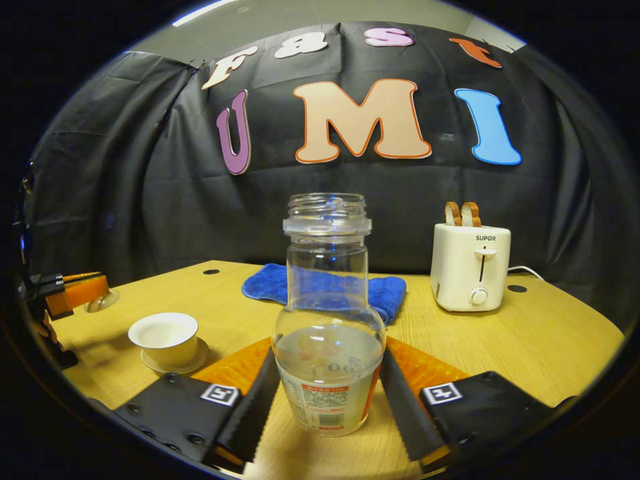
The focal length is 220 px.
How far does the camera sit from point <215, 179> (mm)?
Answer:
It's 707 mm away.
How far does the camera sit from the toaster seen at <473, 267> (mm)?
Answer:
It's 279 mm away.
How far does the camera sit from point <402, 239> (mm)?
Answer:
It's 539 mm away.
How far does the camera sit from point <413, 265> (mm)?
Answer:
It's 545 mm away.
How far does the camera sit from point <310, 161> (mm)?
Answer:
It's 578 mm away.
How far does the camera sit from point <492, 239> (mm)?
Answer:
It's 258 mm away.
